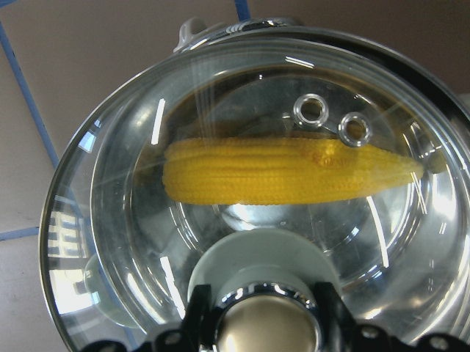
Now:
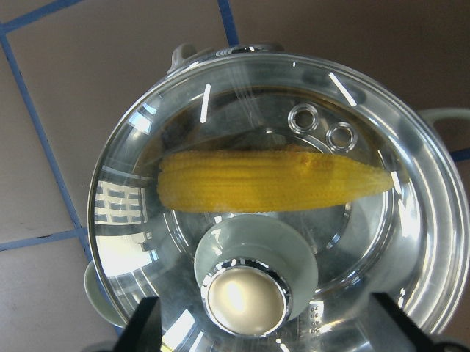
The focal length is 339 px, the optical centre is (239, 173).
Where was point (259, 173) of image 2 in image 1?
[275, 163]
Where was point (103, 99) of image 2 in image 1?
[102, 81]
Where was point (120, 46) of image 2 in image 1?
[120, 23]
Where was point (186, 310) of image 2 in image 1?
hidden
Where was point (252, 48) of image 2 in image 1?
[271, 22]
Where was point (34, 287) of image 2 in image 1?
[35, 278]
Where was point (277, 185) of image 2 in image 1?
[295, 176]
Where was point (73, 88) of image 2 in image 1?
[70, 69]
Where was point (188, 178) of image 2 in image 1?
[197, 168]
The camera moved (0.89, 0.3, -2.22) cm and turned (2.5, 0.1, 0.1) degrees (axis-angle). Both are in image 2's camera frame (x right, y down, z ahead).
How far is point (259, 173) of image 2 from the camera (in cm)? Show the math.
Match in image 1: (275, 163)
Lens distortion: small
Without the rotation = (275, 163) rotated by (-2.5, -0.1, -0.1) degrees = (274, 178)
Parallax in x = 274 - 259 = 15 px
Pixels from centre = 274 - 239 = 35 px
Depth = (focal length * move right - pixels from centre * move ahead) / parallax = (339 * 0.89 - 35 * (-2.22)) / 15 = (301.71 - (-77.7)) / 15 = 379.41 / 15 = 25.3 cm
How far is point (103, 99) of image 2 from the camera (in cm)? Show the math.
Match in image 1: (102, 81)
Lens distortion: small
Without the rotation = (102, 81) rotated by (-2.5, -0.1, -0.1) degrees = (103, 97)
Parallax in y = 97 - 99 = -2 px, too small to triangulate
Depth by eye: about 35.8 cm
